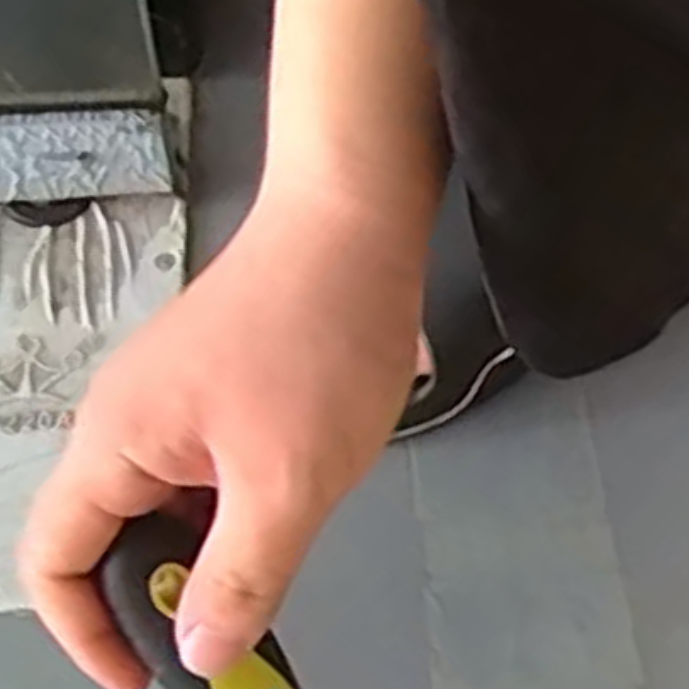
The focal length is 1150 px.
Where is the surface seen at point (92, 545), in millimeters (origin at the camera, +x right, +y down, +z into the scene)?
(-65, 51, 301)

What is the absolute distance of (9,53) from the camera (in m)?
0.55

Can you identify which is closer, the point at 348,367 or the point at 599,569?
the point at 348,367

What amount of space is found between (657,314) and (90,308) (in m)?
0.24

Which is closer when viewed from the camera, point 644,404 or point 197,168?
point 644,404

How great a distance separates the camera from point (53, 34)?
0.55 metres

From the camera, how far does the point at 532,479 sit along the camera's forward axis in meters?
0.47

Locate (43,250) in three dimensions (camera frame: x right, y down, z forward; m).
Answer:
(-0.134, -0.042, 0.516)

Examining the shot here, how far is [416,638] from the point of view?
44.1 centimetres

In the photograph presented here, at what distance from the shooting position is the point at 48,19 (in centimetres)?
54.6

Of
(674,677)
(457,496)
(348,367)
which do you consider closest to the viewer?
(348,367)

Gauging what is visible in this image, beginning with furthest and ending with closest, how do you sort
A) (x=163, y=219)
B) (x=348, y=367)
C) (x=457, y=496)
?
(x=163, y=219), (x=457, y=496), (x=348, y=367)

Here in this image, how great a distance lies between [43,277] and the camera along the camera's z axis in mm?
509

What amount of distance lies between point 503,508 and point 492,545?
0.66 inches

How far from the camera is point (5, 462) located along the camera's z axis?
0.47 meters

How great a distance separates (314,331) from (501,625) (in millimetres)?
205

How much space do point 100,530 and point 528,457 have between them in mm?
227

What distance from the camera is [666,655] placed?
424 mm

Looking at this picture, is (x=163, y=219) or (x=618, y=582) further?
(x=163, y=219)

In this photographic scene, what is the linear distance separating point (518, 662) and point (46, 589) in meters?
0.20

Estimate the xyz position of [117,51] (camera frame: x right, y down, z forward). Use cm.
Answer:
(-11.3, -14.7, 57.3)

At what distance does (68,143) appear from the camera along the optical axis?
492mm

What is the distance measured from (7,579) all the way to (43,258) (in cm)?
14.6
